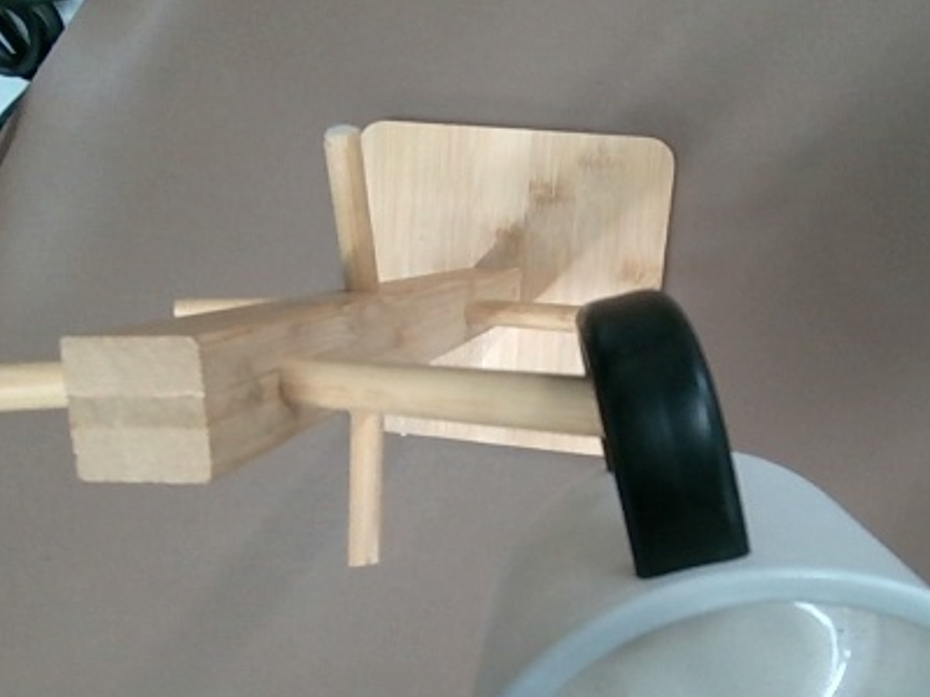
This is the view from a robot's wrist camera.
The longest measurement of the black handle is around 0.037m.
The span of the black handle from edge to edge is 0.016m.
